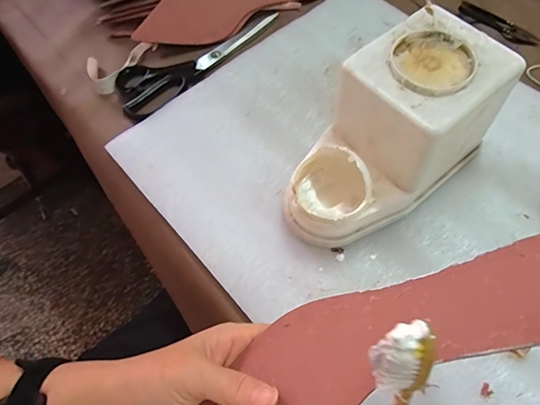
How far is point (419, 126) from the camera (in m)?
0.282
